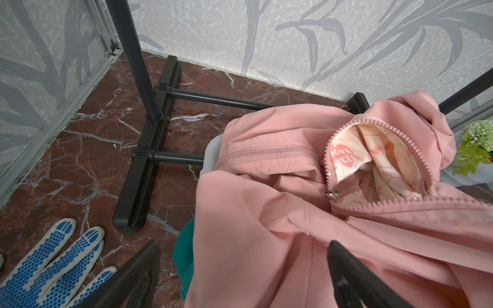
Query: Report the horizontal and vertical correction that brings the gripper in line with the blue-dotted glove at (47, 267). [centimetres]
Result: 25.9 centimetres to the left / 13.9 centimetres down.
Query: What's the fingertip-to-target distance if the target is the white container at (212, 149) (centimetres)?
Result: 16.1 centimetres.
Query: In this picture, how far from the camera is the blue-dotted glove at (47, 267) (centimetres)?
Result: 22.6 centimetres.
